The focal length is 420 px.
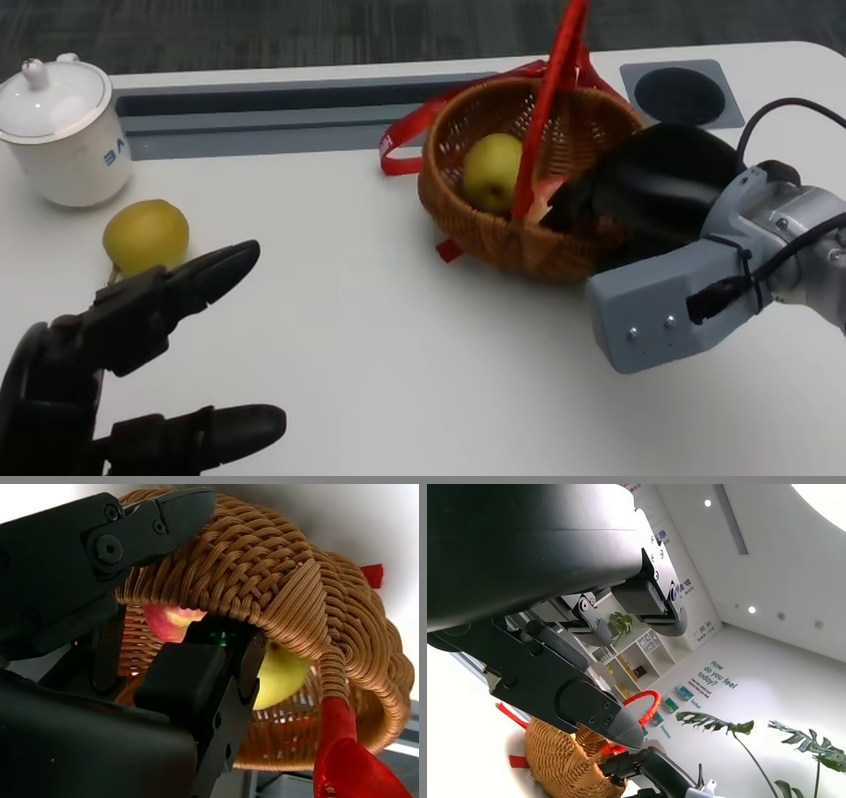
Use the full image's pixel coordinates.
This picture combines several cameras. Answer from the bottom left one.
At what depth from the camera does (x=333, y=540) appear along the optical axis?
229 millimetres

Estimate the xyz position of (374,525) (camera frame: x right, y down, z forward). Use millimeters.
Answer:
(85, -60, 216)

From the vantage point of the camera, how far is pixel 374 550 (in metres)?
0.230

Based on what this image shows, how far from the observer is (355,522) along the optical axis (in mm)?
216

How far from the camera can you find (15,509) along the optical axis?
0.249m

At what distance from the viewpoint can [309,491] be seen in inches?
8.04

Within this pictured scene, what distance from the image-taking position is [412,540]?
0.722 feet

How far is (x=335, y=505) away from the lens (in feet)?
0.685

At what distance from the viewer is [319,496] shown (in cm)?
20.6
